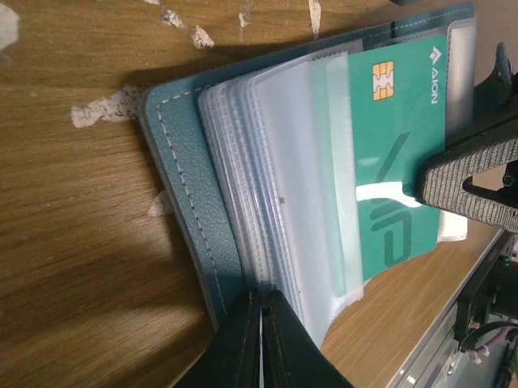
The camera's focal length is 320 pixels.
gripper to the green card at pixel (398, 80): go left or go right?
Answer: The green card at pixel (398, 80)? right.
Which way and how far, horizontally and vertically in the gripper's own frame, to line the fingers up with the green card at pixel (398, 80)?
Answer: It's 4.5 centimeters to the right and 6.2 centimeters up.
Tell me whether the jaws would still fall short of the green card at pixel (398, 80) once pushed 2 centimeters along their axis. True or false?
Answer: true
